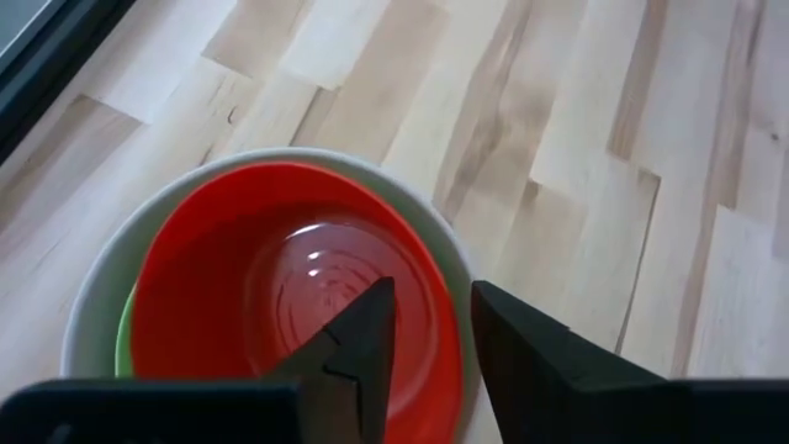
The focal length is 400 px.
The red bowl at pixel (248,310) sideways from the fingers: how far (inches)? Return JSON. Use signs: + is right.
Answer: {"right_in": -3.2}
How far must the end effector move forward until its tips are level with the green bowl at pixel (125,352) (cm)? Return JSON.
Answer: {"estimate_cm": 2.2}
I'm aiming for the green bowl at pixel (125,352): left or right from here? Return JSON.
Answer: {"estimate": "left"}
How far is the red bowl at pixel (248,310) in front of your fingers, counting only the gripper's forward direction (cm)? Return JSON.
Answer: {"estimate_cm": 6.5}
